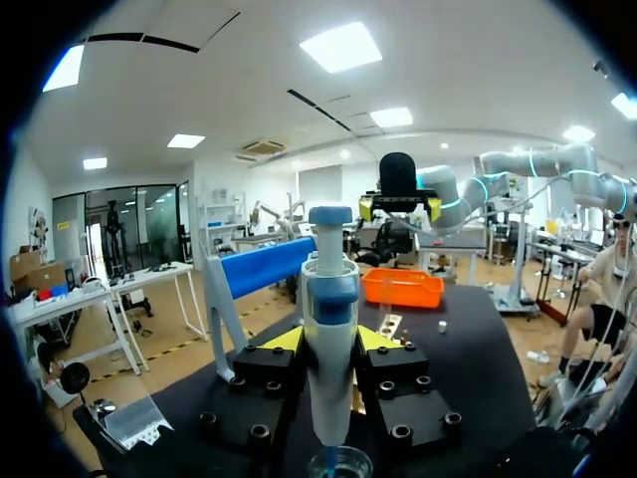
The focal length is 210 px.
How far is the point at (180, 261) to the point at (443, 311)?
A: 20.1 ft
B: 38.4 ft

A

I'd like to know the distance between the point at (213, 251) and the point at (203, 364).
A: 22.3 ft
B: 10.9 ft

B

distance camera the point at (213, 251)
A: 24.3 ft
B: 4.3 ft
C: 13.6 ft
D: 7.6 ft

C

